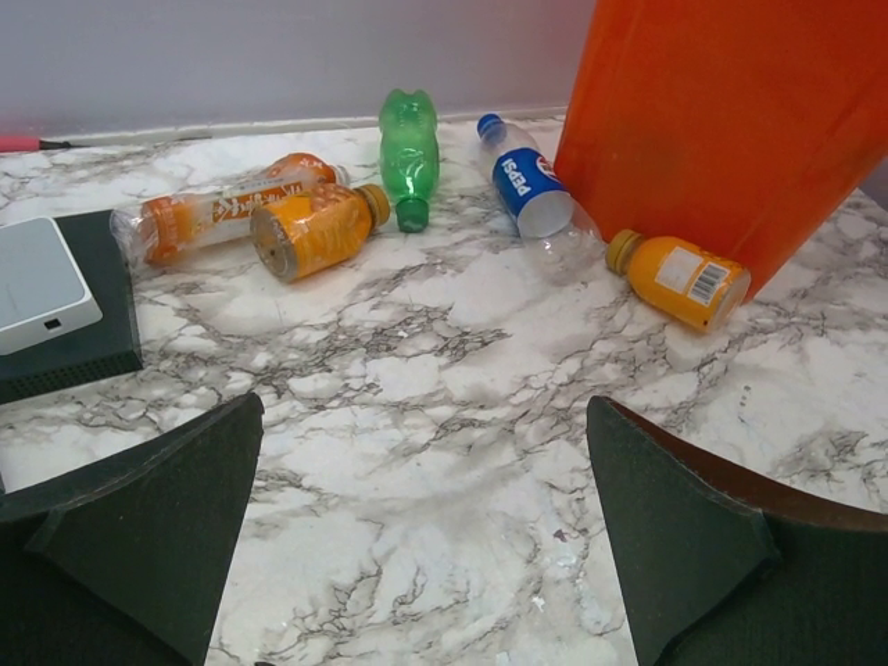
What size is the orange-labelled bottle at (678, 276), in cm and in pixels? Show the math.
Actual span ≈ 12.2 cm
Opposite edges: (611, 243), (736, 306)
Span in pixels = √((736 - 611)² + (306 - 243)²) = 140 px
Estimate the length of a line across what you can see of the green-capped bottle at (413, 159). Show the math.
Actual span ≈ 5.7 cm
Opposite edges: (380, 161), (438, 159)
Span in pixels = √((438 - 380)² + (161 - 159)²) = 58 px
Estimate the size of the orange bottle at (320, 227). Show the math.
Actual span ≈ 12.4 cm
Opposite edges: (257, 251), (388, 202)
Span in pixels = √((388 - 257)² + (251 - 202)²) = 140 px
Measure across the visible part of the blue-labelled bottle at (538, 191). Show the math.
Actual span ≈ 5.4 cm
Opposite edges: (508, 210), (558, 180)
Span in pixels = √((558 - 508)² + (210 - 180)²) = 58 px
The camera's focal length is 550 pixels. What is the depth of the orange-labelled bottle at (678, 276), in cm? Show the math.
Distance from the camera = focal length · actual span / span in pixels = 550 · 12.2 / 140 = 47.9 cm
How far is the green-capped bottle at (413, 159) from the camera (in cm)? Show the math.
Distance from the camera = focal length · actual span / span in pixels = 550 · 5.7 / 58 = 54.1 cm
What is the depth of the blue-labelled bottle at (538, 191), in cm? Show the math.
Distance from the camera = focal length · actual span / span in pixels = 550 · 5.4 / 58 = 51.2 cm
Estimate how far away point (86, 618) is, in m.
0.076
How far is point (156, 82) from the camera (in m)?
0.557
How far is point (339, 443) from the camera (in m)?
0.383
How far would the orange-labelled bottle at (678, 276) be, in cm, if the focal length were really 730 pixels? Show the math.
Distance from the camera = focal length · actual span / span in pixels = 730 · 12.2 / 140 = 63.6 cm
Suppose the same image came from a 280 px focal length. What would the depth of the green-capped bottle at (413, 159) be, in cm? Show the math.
Distance from the camera = focal length · actual span / span in pixels = 280 · 5.7 / 58 = 27.5 cm
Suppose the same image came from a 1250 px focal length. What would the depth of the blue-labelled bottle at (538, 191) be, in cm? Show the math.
Distance from the camera = focal length · actual span / span in pixels = 1250 · 5.4 / 58 = 116.4 cm
